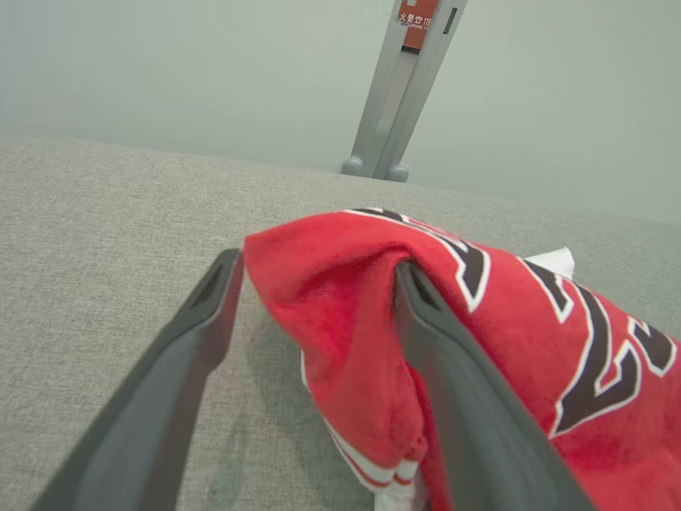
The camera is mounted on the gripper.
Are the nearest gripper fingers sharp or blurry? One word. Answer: Blurry
i need the depth for the surface at (489,163) Answer: 71.5cm
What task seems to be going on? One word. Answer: Grasping
Could you check which is nearer to the camera, the surface at (387,229) or the surface at (141,200)? Answer: the surface at (387,229)
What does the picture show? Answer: A gripper with two grey fingers is at a crumpled red cloth with black and white lettering on a grey surface.
how far is it the surface at (198,54) to the garment at (533,357) Answer: 57.0cm
Given the garment at (533,357) and the surface at (669,382), return the one farther from the camera. Answer: the surface at (669,382)
